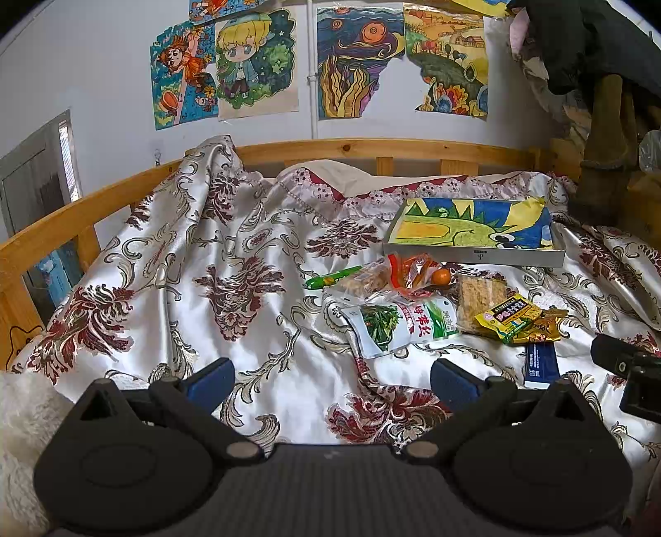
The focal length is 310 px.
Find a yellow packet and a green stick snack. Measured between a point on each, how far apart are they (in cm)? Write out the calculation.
Yellow packet: at (515, 314), depth ≈ 36.0 cm
Green stick snack: at (386, 327), depth ≈ 36.8 cm
Difference in the image plane ≈ 18.0 cm
Depth difference = 36.8 - 36.0 = 0.8 cm
Distance = sqrt(difference in the image plane^2 + depth difference^2) = sqrt(18.0^2 + 0.8^2) = 18.0 cm
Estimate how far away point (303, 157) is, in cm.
81.8
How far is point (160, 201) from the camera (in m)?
0.521
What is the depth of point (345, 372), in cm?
31.6
